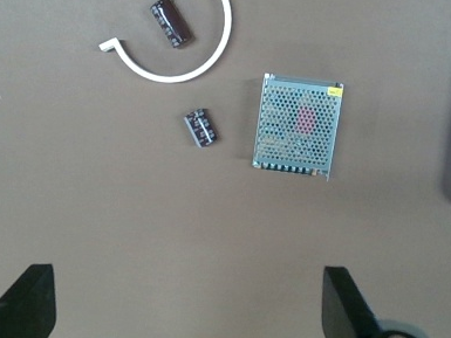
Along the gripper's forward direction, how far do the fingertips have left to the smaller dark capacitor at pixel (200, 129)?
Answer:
Around 44.6 centimeters to go.
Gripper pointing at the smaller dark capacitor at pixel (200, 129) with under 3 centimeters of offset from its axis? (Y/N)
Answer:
Y
